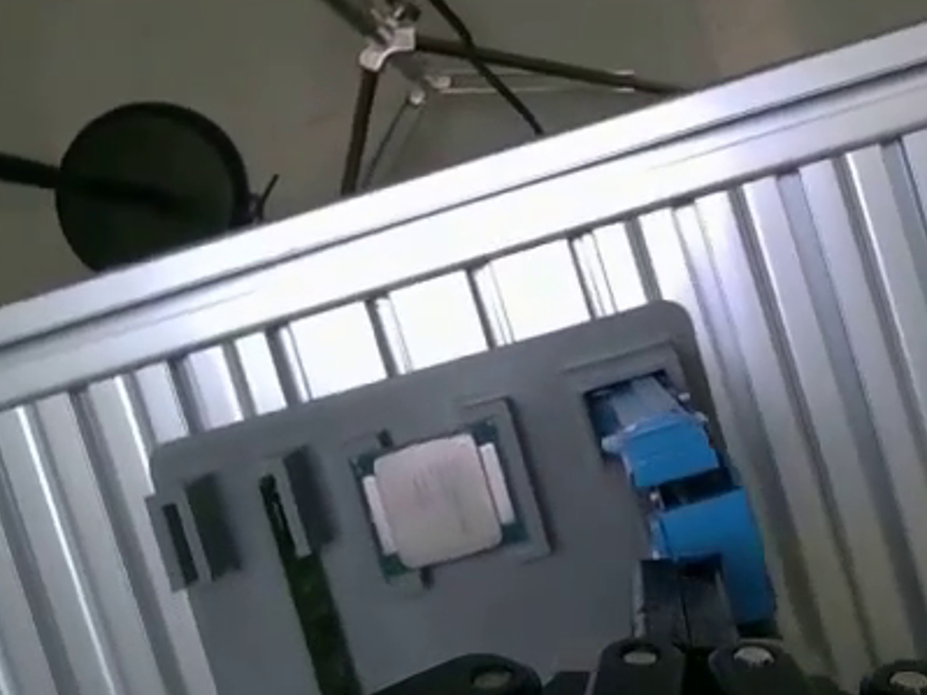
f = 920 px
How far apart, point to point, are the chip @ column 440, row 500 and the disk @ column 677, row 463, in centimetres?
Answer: 15.5 centimetres
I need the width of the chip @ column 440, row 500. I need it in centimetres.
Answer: 5.1 centimetres
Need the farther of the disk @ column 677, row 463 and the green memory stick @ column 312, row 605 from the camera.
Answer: the green memory stick
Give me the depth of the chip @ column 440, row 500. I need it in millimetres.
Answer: 325 millimetres
